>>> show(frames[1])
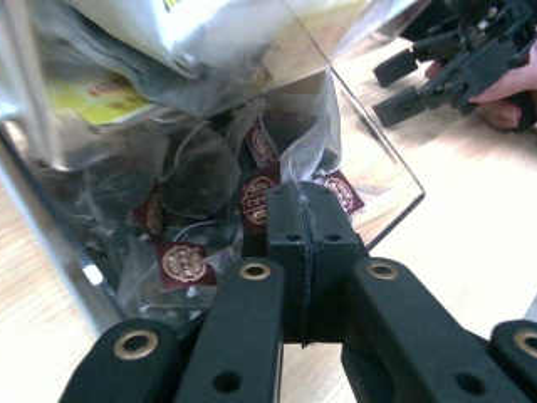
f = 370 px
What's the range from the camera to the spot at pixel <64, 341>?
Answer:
176 mm
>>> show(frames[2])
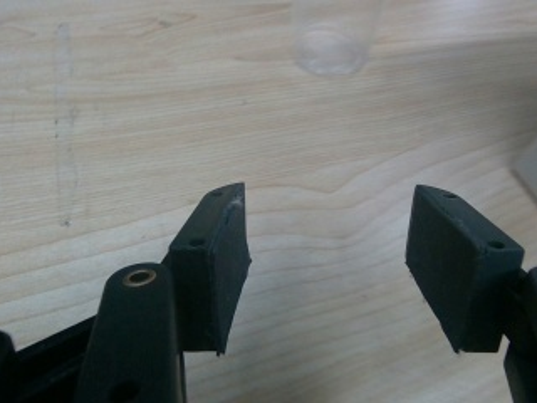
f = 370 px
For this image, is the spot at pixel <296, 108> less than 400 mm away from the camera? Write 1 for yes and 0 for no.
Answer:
1
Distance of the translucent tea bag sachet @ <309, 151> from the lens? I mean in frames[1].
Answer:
140 mm
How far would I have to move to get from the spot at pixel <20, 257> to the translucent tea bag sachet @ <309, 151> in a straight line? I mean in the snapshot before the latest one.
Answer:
180 mm
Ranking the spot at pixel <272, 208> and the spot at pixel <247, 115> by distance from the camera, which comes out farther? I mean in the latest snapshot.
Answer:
the spot at pixel <247, 115>
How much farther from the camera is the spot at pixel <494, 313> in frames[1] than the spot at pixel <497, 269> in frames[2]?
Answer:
138 mm
